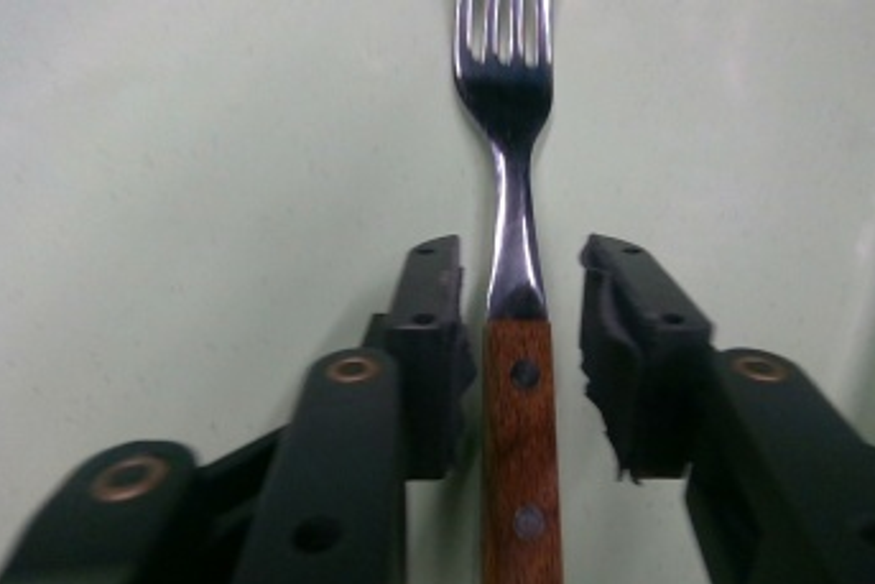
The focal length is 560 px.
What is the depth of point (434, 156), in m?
0.13
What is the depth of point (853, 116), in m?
0.15
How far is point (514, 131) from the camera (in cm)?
13.1
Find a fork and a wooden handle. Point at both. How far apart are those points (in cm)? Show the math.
Fork: pixel (501, 70), depth ≈ 13.5 cm
Wooden handle: pixel (519, 529), depth ≈ 8.8 cm
Offset across the image ≈ 9.3 cm
Depth offset = 13.5 - 8.8 = 4.7 cm
Total distance = sqrt(offset across the image^2 + depth offset^2) = sqrt(9.3^2 + 4.7^2) = 10.4 cm
